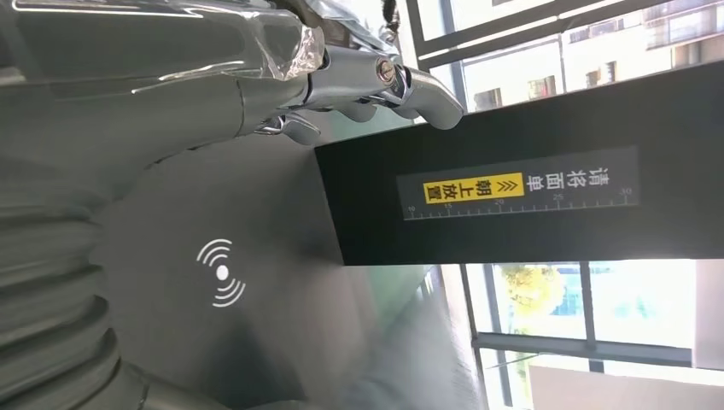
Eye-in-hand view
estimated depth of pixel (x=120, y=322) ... 208 millimeters
